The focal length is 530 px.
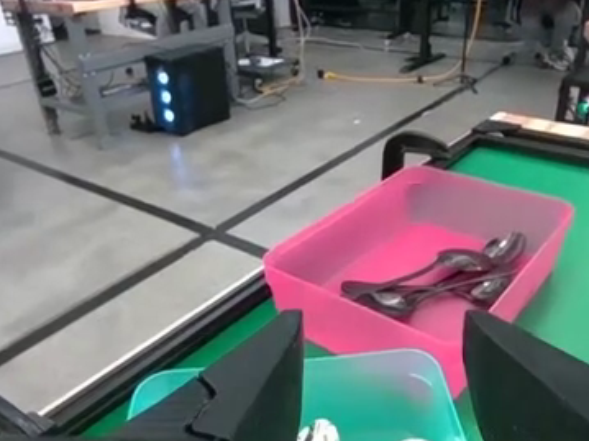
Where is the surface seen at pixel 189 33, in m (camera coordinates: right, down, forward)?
(-0.628, -1.130, 3.309)

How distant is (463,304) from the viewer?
46.3 centimetres

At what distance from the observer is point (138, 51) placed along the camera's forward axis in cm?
312.4

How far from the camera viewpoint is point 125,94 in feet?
10.576

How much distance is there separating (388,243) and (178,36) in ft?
9.978

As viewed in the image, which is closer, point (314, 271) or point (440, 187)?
point (314, 271)

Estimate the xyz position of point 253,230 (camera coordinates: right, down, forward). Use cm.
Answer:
(-16.2, 4.2, 218.7)

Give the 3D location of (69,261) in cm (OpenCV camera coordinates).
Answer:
(-85.5, 15.9, 208.9)

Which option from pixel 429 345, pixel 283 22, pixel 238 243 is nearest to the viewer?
pixel 429 345

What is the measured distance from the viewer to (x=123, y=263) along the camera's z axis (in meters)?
2.046

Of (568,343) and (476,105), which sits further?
(476,105)

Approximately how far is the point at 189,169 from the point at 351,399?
8.310 feet

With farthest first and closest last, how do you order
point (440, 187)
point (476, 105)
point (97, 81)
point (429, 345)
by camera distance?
point (476, 105)
point (97, 81)
point (440, 187)
point (429, 345)

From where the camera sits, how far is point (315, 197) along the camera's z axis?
240.1 centimetres

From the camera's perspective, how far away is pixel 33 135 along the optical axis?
3.372m

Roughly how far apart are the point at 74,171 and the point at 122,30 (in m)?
1.061

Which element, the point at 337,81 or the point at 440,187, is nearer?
the point at 440,187

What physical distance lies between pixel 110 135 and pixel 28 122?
709 mm

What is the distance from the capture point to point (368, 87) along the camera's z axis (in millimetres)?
3830

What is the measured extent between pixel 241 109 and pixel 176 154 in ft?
2.620

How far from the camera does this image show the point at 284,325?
0.095 meters

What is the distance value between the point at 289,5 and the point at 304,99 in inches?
68.30

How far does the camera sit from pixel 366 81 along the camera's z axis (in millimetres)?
3959
